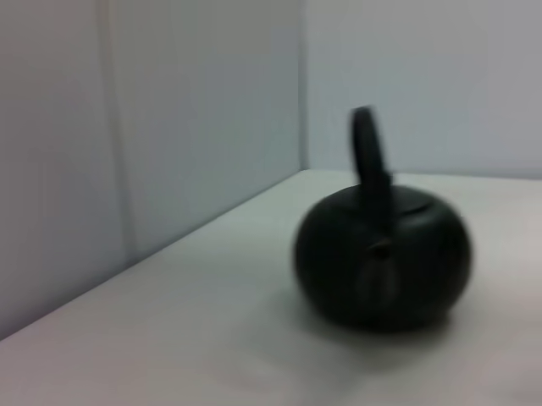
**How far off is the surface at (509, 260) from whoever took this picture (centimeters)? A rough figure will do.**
47

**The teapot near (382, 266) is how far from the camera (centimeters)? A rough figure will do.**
30

